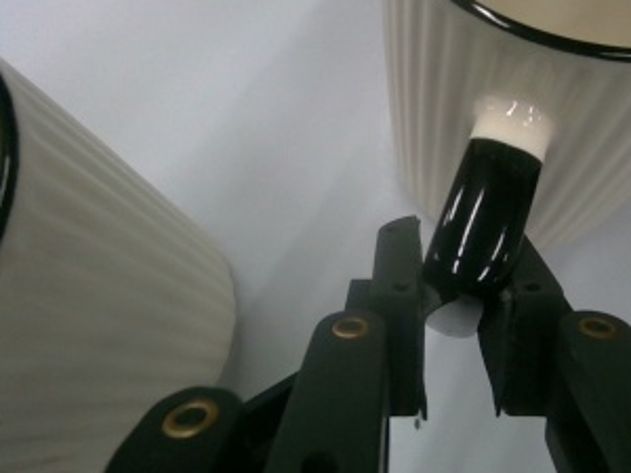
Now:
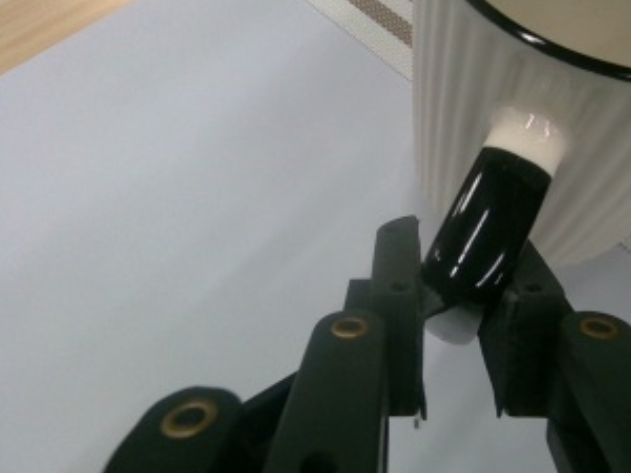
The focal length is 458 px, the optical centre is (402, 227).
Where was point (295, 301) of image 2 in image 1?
[129, 6]
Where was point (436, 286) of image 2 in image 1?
on the gripper
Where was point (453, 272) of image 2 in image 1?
on the gripper
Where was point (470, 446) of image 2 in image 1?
[283, 65]
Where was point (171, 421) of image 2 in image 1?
on the gripper
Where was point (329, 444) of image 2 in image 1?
on the gripper
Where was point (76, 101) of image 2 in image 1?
out of view
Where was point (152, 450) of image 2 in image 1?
on the gripper
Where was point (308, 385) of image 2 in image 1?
on the gripper
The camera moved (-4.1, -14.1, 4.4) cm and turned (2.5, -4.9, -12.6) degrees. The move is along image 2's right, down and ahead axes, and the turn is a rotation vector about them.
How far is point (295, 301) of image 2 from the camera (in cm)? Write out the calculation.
Same point in image 1: (129, 6)
Lens distortion: small
Corrected for the turn = (129, 6) rotated by (-2.5, 4.9, 12.6) degrees = (233, -8)
Disparity in y = -8 − 301 = -309 px
Pixels from centre = -8 − 227 = -235 px
Depth = (focal length × move down − pixels from centre × move ahead) ÷ disparity = (458 × (-14.1) − (-235) × 4.4) ÷ (-309) = (-6457.8 − (-1034)) ÷ (-309) = -5423.8 ÷ (-309) = 17.6 cm
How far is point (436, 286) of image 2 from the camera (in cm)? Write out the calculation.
Same point in image 1: it moves with the camera, so can't triangulate
Estimated depth ≈ 7.7 cm
